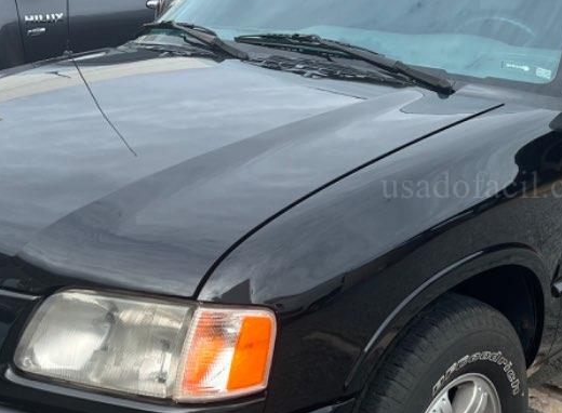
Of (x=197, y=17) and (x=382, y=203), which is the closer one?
(x=382, y=203)

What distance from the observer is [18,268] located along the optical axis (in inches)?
75.1

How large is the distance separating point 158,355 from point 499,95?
1.36 m

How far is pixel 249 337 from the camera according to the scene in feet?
6.03

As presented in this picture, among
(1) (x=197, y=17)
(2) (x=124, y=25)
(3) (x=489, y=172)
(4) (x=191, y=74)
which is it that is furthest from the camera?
(2) (x=124, y=25)

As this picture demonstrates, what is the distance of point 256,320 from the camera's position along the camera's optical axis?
1.84 metres

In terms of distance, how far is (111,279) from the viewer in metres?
1.85

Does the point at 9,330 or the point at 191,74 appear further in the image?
the point at 191,74

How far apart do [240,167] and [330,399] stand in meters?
0.57

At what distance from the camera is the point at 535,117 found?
259 centimetres

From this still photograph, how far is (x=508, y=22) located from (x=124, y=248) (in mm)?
1543

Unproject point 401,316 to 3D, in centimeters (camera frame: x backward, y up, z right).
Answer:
(-206, -24, 26)

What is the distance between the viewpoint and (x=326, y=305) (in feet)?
6.27

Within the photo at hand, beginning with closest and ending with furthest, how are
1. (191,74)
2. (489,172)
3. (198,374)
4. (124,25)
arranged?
(198,374)
(489,172)
(191,74)
(124,25)

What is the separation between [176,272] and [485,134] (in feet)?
3.26

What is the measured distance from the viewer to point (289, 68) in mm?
2874

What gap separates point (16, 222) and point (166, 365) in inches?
18.2

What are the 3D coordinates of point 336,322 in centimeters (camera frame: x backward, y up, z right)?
(-193, -24, 11)

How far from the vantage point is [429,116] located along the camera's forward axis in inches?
98.3

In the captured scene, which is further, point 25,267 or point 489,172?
point 489,172

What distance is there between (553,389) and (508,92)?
143 cm

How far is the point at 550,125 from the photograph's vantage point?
2596mm

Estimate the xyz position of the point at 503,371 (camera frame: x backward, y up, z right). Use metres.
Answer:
(-2.42, -0.43, 0.57)
